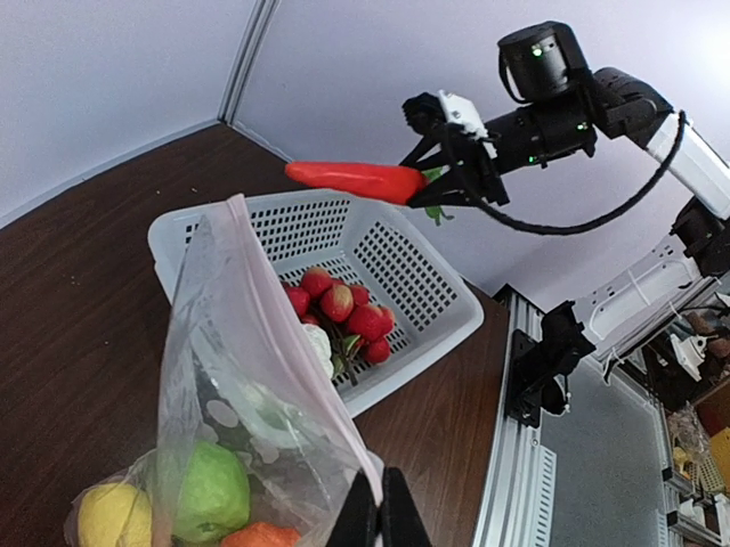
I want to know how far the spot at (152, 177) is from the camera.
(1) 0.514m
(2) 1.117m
1

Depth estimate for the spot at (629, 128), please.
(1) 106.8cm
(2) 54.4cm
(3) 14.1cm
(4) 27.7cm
4

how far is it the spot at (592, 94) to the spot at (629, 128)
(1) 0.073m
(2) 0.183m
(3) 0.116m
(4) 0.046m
4

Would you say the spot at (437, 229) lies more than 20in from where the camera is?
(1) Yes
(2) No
1

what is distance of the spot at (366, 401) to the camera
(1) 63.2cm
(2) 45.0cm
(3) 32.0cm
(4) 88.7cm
3

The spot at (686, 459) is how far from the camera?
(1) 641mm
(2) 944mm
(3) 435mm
2

